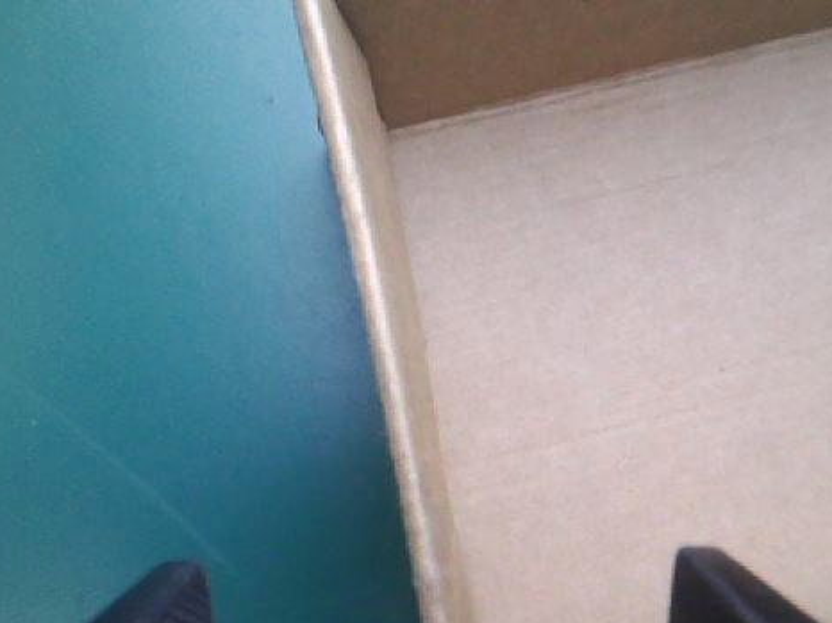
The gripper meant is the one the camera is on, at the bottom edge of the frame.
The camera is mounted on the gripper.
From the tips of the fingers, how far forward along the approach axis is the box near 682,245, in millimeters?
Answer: 157mm
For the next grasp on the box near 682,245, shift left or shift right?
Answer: right
